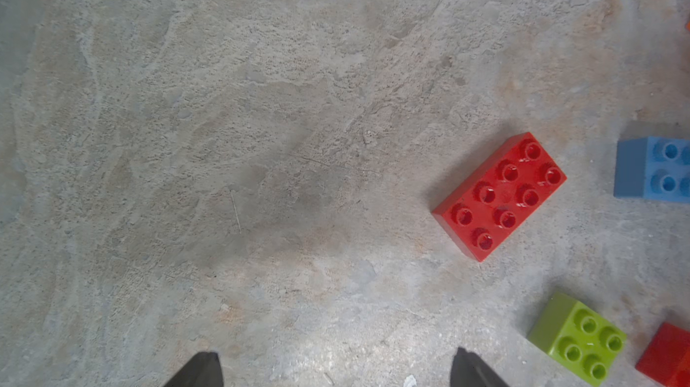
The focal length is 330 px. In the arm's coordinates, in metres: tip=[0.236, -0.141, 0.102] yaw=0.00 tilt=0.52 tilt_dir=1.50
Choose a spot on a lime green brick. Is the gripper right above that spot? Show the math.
Lime green brick: pixel (573, 335)
Spot straight below the gripper: (332, 281)
Gap right in the image: about 0.126 m
Gap up in the image: about -0.024 m
Image right, in the arm's axes = (cos(yaw), sin(yaw)) = (cos(0.00), sin(0.00)) = (1.000, 0.000)
Image up, in the arm's axes = (-sin(yaw), cos(yaw)) = (0.000, 1.000)
Move = gap right * image right + gap up * image up = 0.126 * (1.000, 0.000) + (-0.024) * (0.000, 1.000) = (0.126, -0.024) m
New position = tip + move = (0.236, -0.141) + (0.126, -0.024) = (0.362, -0.165) m
Length of the move = sqrt(0.126^2 + (-0.024)^2) = 0.128 m
Lined up (within 0.02 m)? 0.128 >= 0.02, so no
